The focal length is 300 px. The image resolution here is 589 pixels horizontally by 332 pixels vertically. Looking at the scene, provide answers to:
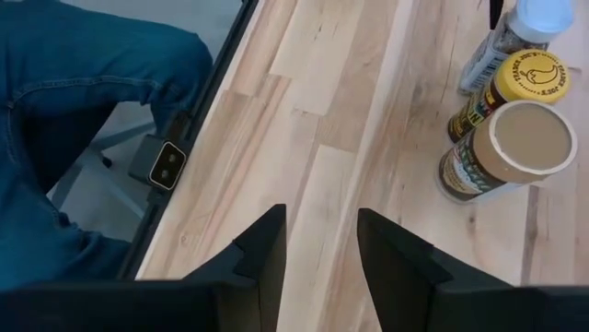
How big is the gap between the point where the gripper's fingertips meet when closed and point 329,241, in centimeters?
20.6

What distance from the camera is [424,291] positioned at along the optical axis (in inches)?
2.43

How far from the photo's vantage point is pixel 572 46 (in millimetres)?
356

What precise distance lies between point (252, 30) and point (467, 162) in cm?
30.7

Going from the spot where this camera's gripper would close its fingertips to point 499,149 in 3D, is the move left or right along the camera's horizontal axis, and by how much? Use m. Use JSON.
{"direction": "right", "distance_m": 0.133}

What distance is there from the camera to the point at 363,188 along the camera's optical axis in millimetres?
321

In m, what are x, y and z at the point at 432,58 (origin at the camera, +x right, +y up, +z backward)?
(0.166, 0.134, -0.364)

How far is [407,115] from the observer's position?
34.3cm

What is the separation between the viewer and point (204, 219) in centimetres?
32.2

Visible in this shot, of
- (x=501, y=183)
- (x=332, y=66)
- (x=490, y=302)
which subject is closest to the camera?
(x=490, y=302)

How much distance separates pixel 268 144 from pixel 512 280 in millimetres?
281

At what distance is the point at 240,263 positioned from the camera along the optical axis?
0.06 m

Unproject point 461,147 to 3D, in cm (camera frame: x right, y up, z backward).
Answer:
(14.4, 1.8, -25.9)

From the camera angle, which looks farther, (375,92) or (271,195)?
(375,92)

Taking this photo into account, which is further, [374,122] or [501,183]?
[374,122]

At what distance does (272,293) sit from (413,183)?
278 mm

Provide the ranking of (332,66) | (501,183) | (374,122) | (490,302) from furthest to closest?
(332,66), (374,122), (501,183), (490,302)

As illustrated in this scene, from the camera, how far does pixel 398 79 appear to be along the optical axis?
0.36 metres

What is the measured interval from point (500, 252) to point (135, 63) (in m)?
0.56

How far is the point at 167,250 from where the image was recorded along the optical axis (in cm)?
31.4

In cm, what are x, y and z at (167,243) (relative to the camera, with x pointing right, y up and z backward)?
(-13.6, -8.0, -31.6)

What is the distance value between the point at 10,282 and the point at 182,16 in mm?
1239

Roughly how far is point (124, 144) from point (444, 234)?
113.3cm

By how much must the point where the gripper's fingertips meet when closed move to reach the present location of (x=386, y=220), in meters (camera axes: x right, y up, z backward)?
(0.017, 0.002, 0.016)

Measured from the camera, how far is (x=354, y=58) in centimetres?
37.2

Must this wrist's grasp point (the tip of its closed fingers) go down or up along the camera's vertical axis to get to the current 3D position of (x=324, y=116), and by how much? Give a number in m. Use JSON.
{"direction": "up", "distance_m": 0.079}

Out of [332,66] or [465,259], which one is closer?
[465,259]
